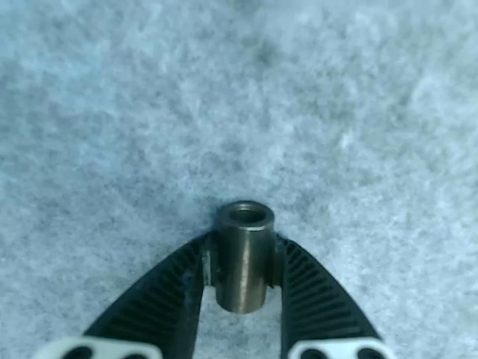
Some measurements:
Input: How far away from the viewer does the short dark metal cylindrical sleeve sit? Write numbers in words.
Output: Ten centimetres.
Input: Length of the short dark metal cylindrical sleeve? Write numbers in words.
Output: Four centimetres.
